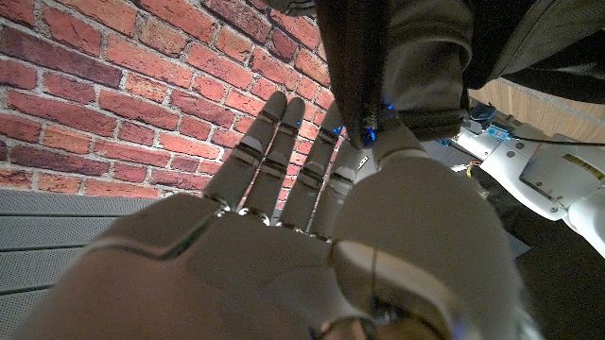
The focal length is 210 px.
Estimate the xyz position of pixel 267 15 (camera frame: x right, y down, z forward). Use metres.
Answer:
(-0.112, -0.426, 0.597)

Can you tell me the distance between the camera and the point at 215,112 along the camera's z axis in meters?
0.69

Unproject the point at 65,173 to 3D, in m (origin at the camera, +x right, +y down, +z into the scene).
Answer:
(-0.692, -0.011, 0.604)

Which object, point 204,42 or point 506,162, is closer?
point 506,162

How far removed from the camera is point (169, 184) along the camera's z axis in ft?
2.50

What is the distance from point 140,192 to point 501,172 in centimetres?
95.0

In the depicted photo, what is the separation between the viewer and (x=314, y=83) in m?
0.79

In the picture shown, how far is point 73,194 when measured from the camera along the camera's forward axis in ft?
2.10

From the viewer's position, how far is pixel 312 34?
690 mm

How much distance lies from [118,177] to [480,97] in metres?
1.15

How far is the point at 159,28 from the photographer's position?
0.51 meters

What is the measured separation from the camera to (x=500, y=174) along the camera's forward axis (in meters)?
0.28

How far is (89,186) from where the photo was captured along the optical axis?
64.9cm

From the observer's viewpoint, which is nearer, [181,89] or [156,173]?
[181,89]

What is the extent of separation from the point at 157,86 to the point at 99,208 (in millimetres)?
1174

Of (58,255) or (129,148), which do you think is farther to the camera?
(58,255)

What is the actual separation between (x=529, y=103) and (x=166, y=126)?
95.5 cm
